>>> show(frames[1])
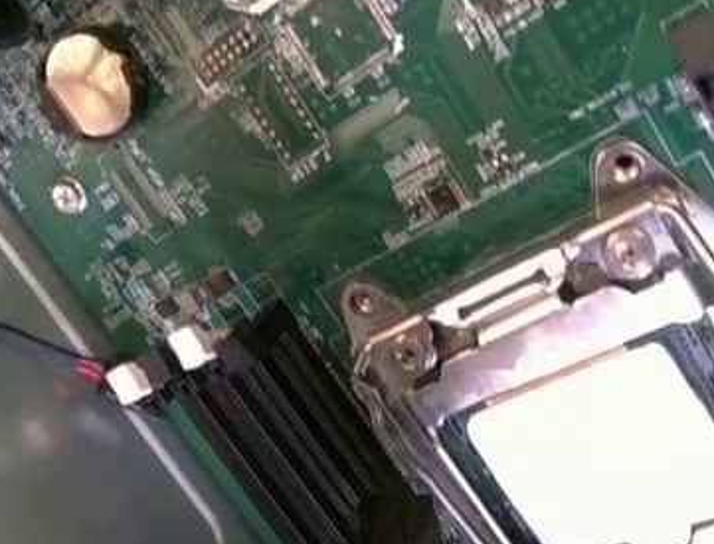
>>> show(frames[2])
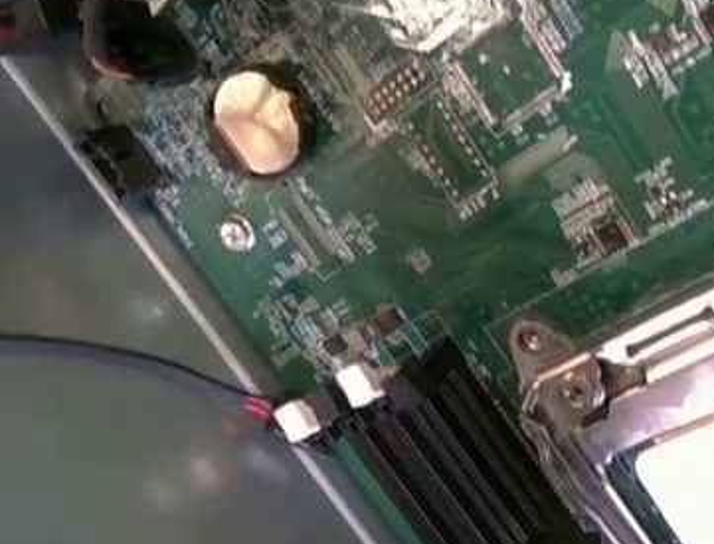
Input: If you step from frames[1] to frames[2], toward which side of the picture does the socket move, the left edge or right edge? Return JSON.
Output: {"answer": "right edge"}
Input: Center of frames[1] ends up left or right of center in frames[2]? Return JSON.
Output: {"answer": "right"}
